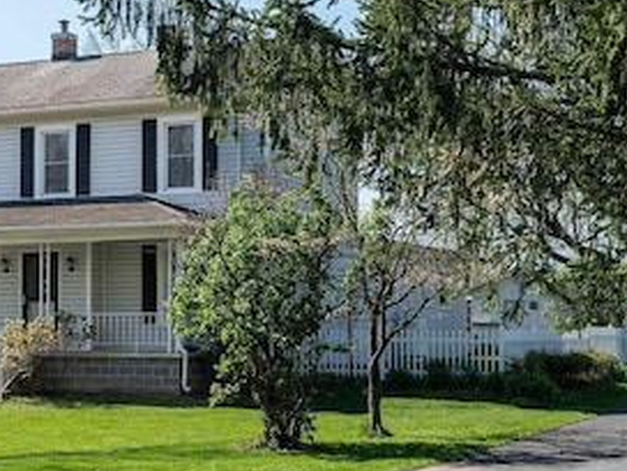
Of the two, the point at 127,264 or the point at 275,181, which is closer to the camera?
the point at 275,181

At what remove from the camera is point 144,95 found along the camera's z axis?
24.7 m

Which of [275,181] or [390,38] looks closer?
[390,38]

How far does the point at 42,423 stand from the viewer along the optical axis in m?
18.9

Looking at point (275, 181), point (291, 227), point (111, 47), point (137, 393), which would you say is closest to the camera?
point (111, 47)

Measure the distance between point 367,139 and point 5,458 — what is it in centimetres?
843

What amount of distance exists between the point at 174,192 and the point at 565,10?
18187mm

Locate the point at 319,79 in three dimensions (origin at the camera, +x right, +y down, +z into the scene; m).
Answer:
(0.03, -1.01, 7.65)

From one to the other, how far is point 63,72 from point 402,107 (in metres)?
21.8

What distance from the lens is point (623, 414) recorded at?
68.0ft

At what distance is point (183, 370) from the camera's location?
75.8 ft

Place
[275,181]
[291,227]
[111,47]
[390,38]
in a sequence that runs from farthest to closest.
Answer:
[275,181] > [291,227] > [111,47] > [390,38]

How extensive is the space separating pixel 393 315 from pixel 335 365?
1.62 metres

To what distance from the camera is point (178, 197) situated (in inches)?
973

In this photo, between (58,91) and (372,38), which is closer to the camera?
(372,38)

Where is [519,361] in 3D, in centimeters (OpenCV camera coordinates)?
(418, 256, 2435)

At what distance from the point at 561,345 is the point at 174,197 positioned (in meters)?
9.33

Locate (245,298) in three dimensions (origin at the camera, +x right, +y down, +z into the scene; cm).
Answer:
(-88, 81, 1502)

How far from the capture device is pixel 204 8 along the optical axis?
821 centimetres

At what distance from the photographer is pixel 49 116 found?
25.9 meters

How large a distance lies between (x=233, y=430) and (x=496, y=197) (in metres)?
10.4

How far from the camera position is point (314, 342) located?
1602 cm

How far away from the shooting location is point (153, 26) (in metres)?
8.42
